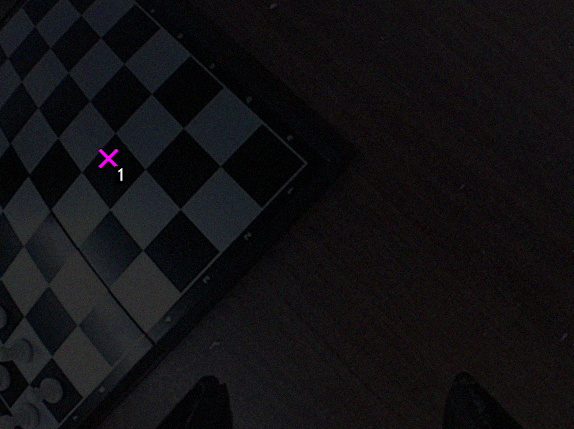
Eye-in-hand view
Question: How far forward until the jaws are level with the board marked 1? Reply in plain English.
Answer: 5.8 inches more.

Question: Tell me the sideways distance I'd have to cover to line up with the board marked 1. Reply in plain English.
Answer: Close to 5.1 inches to the left.

